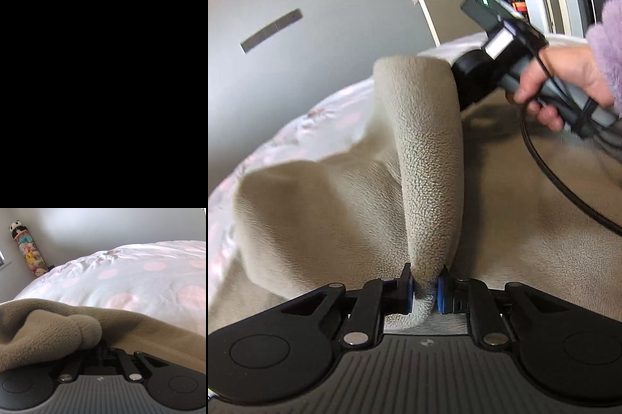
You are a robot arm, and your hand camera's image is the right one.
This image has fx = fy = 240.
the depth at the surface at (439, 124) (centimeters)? 13.6 centimeters from the camera.
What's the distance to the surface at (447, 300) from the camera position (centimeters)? 9.5 centimeters or so.
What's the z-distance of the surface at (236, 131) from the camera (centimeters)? Somewhere near 115.1 centimeters.
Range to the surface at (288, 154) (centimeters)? Roughly 48.8 centimeters from the viewpoint.
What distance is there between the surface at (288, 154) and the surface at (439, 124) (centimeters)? roughly 47.5 centimeters
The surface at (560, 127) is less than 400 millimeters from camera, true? yes
